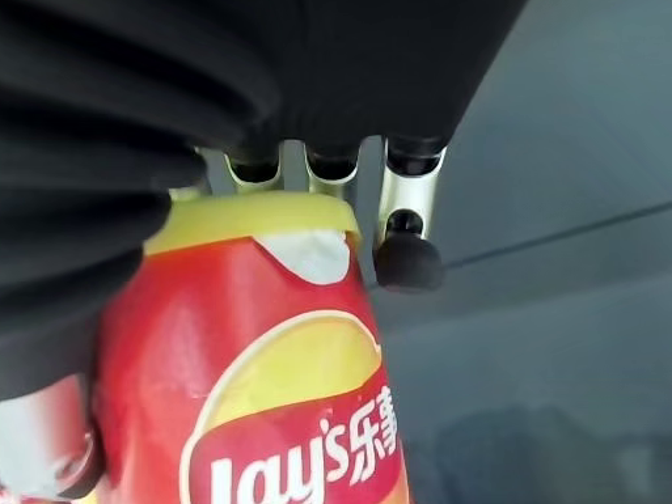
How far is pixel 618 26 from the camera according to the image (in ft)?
0.76

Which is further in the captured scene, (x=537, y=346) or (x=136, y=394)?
(x=537, y=346)

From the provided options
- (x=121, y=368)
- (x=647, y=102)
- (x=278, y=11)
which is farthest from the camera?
(x=647, y=102)

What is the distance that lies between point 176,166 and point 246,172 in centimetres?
6.2

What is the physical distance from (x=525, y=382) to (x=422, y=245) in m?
0.22

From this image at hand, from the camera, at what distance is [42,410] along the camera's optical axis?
6.2cm

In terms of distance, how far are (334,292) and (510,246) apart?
0.737 feet

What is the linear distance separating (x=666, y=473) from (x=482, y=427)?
112 mm

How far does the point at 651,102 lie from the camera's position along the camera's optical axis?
0.766 ft

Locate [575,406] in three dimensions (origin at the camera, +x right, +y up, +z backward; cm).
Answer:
(16.2, -10.5, -28.1)

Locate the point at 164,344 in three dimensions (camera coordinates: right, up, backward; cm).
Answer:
(-3.1, -1.7, -7.2)

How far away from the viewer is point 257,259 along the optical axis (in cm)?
8.0

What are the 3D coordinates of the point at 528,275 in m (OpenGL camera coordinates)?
(0.127, -0.016, -0.279)

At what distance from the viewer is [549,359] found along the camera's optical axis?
284mm

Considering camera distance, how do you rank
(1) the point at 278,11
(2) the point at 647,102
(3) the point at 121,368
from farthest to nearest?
(2) the point at 647,102 > (3) the point at 121,368 > (1) the point at 278,11

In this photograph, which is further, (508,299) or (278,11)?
(508,299)

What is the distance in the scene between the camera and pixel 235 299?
77 millimetres

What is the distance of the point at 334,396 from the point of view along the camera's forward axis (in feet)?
0.26

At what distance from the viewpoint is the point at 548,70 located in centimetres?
25.0

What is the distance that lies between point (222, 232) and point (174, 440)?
3.9 cm

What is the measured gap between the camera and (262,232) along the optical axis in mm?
82

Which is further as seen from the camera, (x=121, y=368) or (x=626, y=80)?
(x=626, y=80)

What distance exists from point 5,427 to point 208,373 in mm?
31
